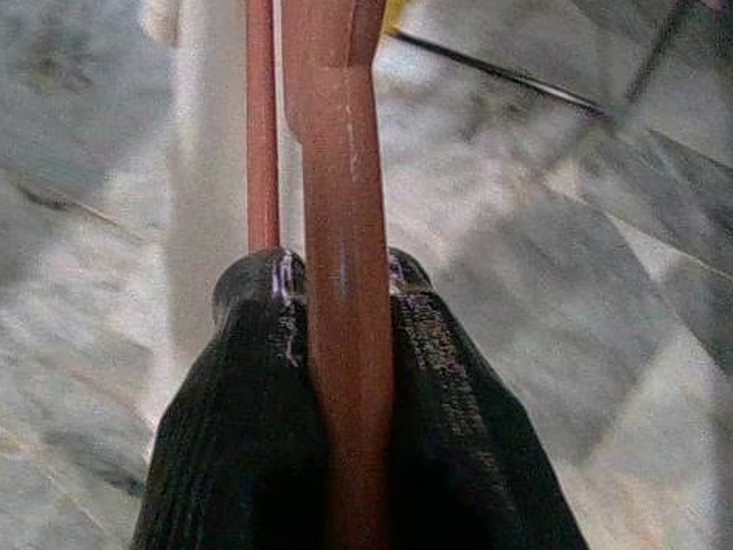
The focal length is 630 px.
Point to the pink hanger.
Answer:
(339, 128)

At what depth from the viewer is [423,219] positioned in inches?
39.87

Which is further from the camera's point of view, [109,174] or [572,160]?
[572,160]

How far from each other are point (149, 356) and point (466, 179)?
603 mm

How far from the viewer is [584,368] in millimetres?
923

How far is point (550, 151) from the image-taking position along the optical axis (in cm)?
118.0

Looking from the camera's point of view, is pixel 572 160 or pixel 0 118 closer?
pixel 0 118

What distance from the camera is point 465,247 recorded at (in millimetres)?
1000

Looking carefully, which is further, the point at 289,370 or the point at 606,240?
the point at 606,240

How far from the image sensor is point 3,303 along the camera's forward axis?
0.79 metres

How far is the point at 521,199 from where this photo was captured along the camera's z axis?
108.9 centimetres

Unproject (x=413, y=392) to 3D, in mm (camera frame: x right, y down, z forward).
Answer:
(5, 11, 62)

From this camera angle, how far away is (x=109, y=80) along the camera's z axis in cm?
104.1

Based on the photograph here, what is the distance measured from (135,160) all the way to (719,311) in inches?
37.64

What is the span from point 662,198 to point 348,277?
1.24 metres

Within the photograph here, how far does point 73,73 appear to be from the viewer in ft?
3.38

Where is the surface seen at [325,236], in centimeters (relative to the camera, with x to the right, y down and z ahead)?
(-0.4, -0.4, 6.5)

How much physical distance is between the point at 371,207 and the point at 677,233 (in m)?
1.19
